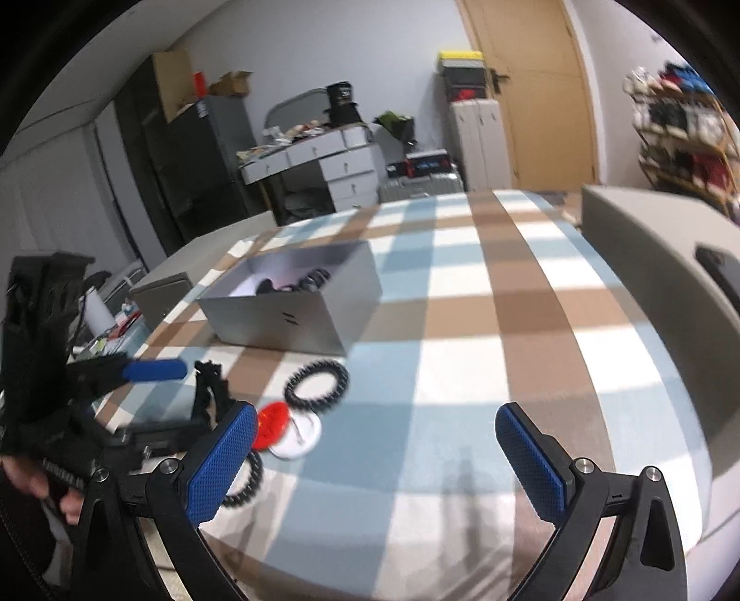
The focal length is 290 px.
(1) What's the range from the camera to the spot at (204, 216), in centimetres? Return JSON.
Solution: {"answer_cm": 194.4}
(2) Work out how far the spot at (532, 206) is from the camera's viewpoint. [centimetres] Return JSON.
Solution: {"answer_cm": 43.2}
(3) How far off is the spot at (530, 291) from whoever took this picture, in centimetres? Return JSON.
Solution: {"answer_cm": 24.5}
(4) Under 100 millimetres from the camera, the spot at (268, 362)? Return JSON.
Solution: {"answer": false}
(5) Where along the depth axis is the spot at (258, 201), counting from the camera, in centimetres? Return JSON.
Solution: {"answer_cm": 196.7}
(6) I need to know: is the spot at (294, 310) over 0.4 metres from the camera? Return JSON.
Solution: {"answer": false}
